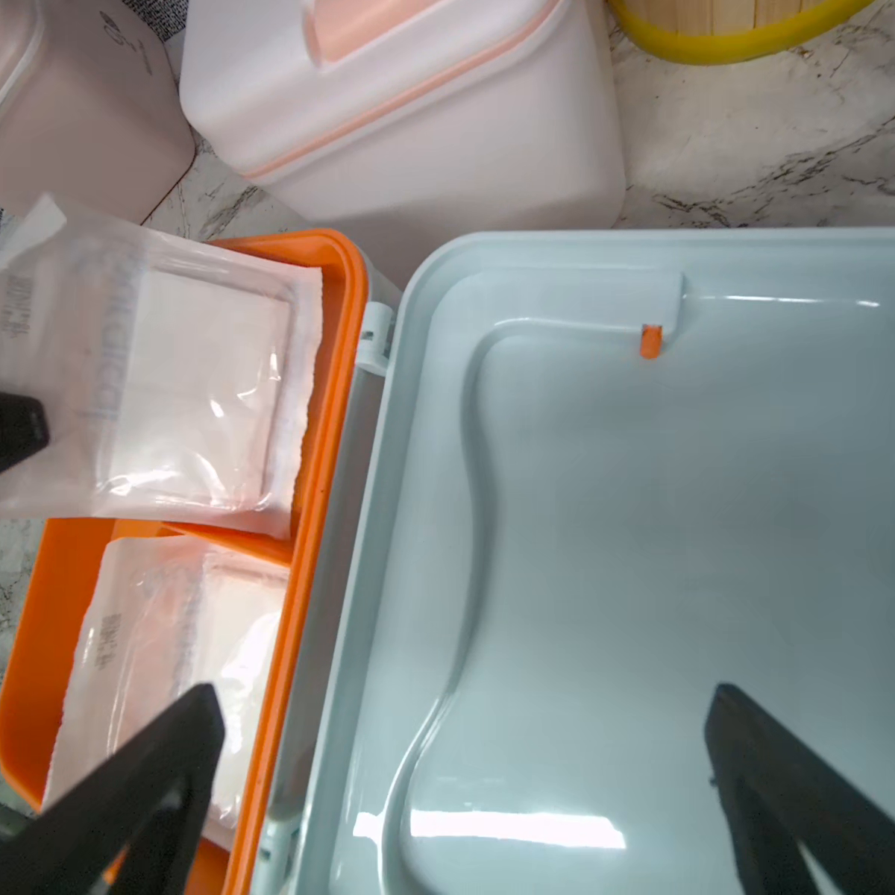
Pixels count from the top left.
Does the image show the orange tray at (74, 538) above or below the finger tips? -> Above
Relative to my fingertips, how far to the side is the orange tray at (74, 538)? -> Left: 187 millimeters
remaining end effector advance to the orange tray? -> Approx. 127 millimeters
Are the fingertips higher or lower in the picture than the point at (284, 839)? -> Higher
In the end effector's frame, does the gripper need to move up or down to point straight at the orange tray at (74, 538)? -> Down
